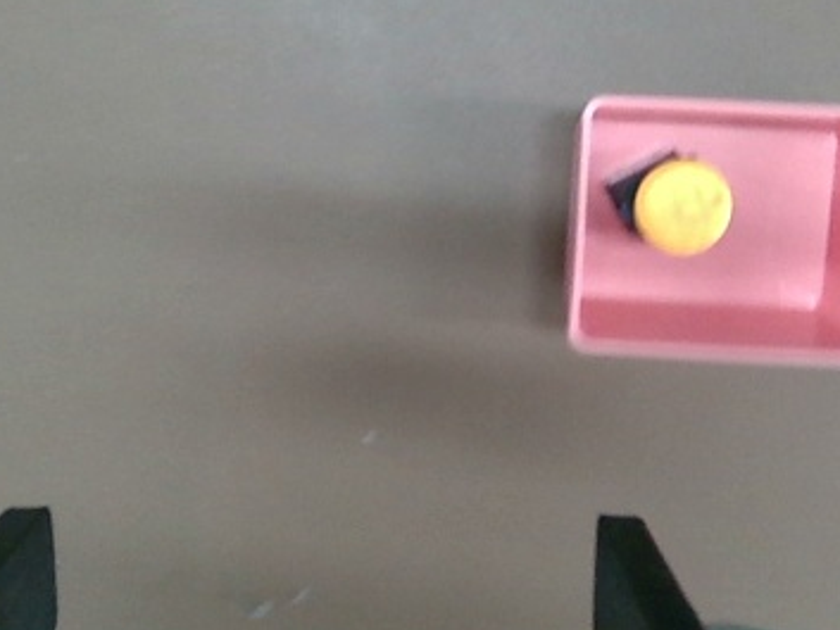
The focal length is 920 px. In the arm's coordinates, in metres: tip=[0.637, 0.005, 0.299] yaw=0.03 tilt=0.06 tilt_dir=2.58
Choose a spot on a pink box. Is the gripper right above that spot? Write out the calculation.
Pink box: pixel (829, 236)
Going straight down, the gripper lands at: (398, 272)
Offset right in the image: about 0.214 m
Offset up in the image: about 0.018 m
Image right, in the arm's axes = (cos(yaw), sin(yaw)) = (cos(0.03), sin(0.03)) = (1.000, 0.030)
Image up, in the arm's axes = (-sin(yaw), cos(yaw)) = (-0.030, 1.000)
Move = offset right * image right + offset up * image up = 0.214 * (1.000, 0.030) + 0.018 * (-0.030, 1.000) = (0.213, 0.024) m
Goal = tip + move = (0.637, 0.005) + (0.213, 0.024) = (0.850, 0.029) m
Length of the move = sqrt(0.213^2 + 0.024^2) = 0.214 m
Lined up (within 0.02 m)? 0.214 >= 0.02, so no
